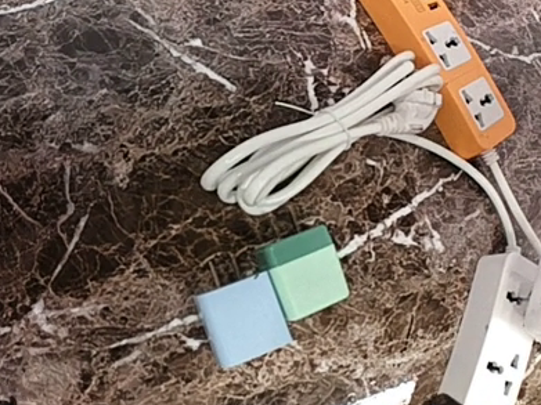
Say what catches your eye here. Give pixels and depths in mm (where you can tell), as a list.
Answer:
- blue cube (244, 318): 246 mm
- coiled white cord (317, 145)
- orange power strip (435, 55): 317 mm
- green cube (305, 271): 261 mm

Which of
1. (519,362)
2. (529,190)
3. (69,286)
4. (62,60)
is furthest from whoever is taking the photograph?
(529,190)

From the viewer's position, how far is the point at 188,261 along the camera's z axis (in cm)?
26.8

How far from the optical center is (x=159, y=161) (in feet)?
0.900

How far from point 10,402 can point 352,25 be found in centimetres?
34.1

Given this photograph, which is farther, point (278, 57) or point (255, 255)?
point (278, 57)

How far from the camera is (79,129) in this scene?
0.863 ft

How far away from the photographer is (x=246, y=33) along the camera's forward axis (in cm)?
30.9

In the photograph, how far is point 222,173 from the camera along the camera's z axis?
0.268 metres

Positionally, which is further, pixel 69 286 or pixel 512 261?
pixel 512 261

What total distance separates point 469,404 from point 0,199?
0.318 meters

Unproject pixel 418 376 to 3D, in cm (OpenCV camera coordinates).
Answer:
(10.2, 11.7, 29.8)

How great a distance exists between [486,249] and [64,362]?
298 millimetres

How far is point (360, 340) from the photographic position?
0.953 feet

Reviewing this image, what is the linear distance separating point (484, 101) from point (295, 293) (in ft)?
0.660

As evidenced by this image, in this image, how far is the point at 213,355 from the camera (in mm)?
249

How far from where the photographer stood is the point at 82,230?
25.3 cm

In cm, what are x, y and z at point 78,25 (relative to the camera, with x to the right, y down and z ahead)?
(-12.3, -11.5, 27.5)
